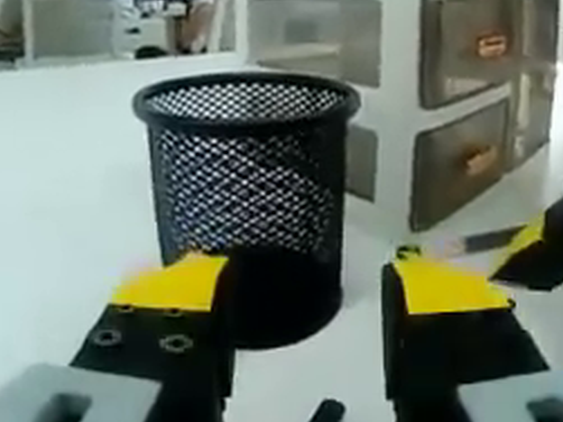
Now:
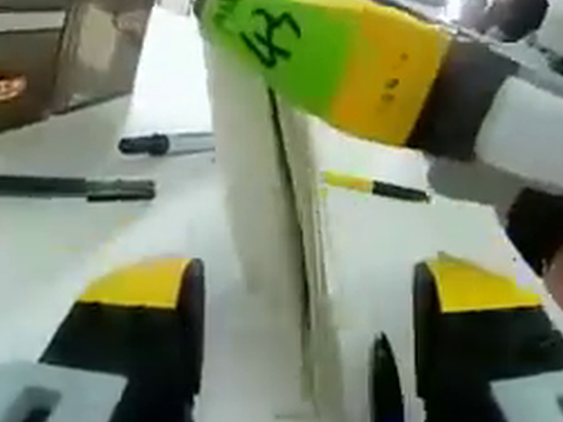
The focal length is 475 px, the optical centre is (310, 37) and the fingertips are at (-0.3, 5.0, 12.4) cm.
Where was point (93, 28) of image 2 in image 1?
[525, 91]
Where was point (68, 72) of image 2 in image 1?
[512, 135]
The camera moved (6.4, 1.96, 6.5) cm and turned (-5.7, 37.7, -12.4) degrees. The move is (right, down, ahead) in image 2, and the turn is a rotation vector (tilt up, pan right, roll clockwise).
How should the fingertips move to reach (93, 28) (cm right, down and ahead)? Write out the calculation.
In image 1: (525, 91)
Lens distortion: too large to triangulate
Estimated depth: about 29.3 cm
Right of the camera: about -14.5 cm
Down from the camera: about -0.6 cm
Offset = (right, down, depth) - fingertips = (-14.5, -0.6, 29.3) - (-0.3, 5.0, 12.4) = (-14.2, -5.6, 16.9) cm
Would the fingertips close on that exact spot? no
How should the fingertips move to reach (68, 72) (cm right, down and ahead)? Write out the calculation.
In image 1: (512, 135)
Lens distortion: too large to triangulate
Estimated depth: about 27.6 cm
Right of the camera: about -15.5 cm
Down from the camera: about 2.3 cm
Offset = (right, down, depth) - fingertips = (-15.5, 2.3, 27.6) - (-0.3, 5.0, 12.4) = (-15.2, -2.7, 15.2) cm
Would the fingertips close on that exact spot? no
